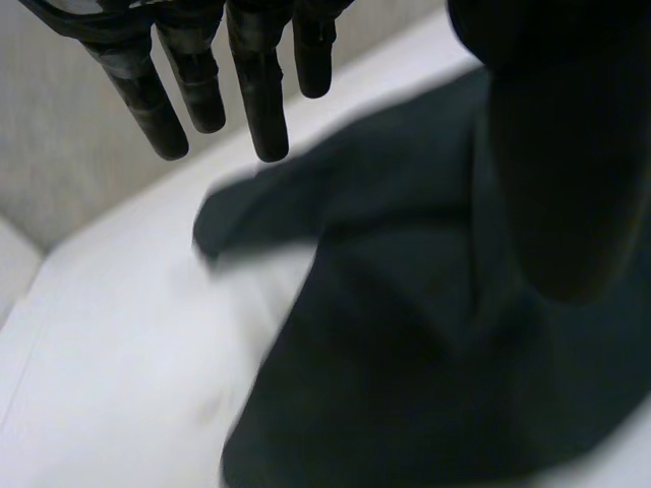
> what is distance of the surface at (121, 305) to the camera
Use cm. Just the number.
39.4
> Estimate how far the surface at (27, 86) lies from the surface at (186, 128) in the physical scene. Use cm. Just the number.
23.1
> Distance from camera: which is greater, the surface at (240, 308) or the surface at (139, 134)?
surface at (139, 134)
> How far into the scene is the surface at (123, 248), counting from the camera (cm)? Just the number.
52.4
